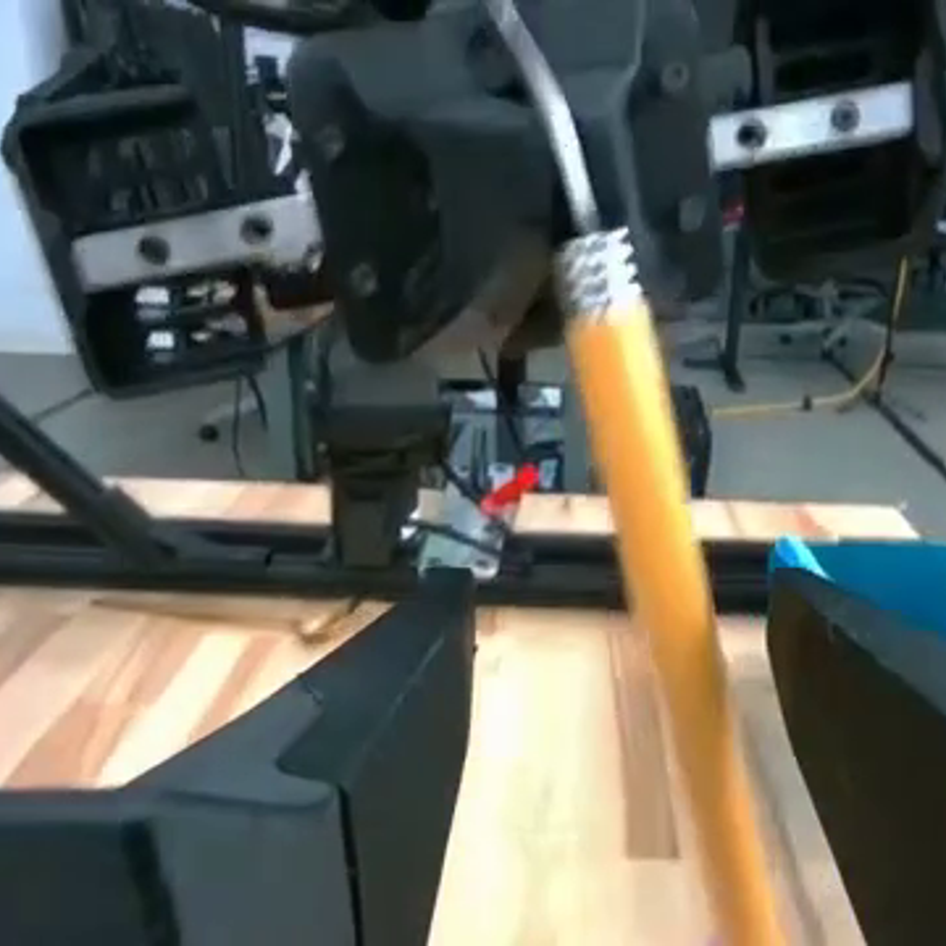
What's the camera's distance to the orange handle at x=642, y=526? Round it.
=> Around 11 cm.
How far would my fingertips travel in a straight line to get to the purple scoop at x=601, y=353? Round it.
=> There isn't a purple scoop in this view.
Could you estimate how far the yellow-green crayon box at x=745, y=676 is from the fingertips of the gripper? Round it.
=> This image doesn't seem to have a yellow-green crayon box in it.
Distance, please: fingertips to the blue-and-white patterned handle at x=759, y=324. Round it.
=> I can't answer that: there isn't a blue-and-white patterned handle in the photo.
